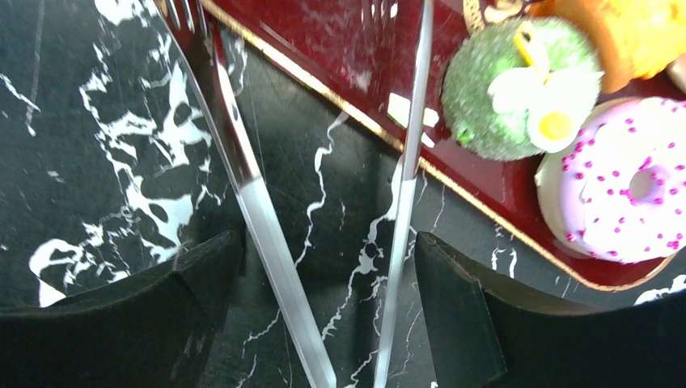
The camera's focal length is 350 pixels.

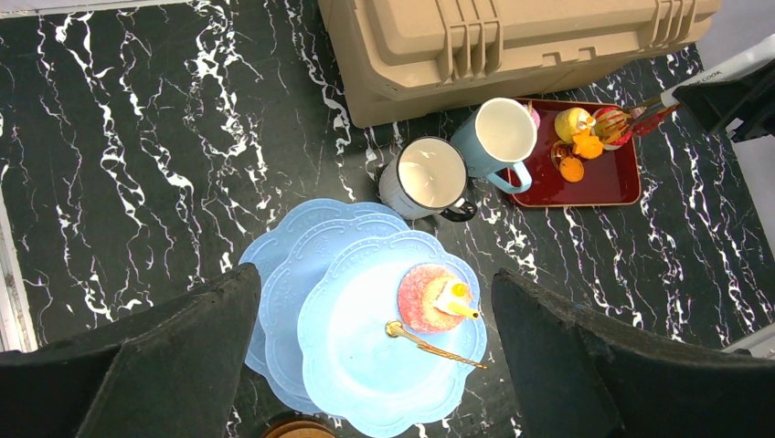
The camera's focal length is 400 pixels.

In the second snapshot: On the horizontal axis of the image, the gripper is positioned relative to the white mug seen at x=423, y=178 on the left.
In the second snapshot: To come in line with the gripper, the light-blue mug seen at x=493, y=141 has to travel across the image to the left.
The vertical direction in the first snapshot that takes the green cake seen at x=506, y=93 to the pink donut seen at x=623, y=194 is down.
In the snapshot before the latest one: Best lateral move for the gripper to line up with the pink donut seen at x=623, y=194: right.
